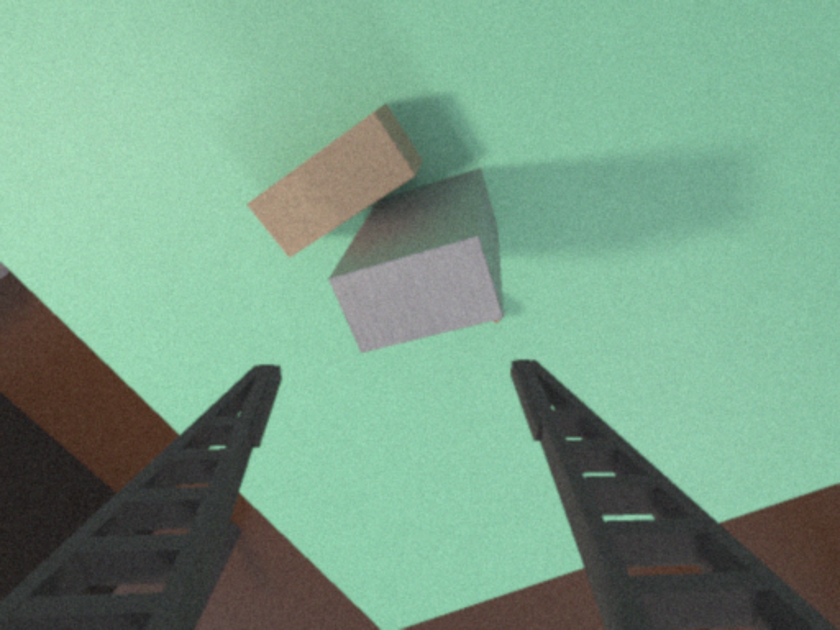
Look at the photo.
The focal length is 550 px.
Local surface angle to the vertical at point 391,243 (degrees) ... 0°
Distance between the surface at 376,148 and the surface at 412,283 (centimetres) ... 14.3 cm
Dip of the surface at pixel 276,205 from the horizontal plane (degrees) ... 0°
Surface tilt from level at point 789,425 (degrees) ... 0°
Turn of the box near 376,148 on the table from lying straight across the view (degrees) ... 34°
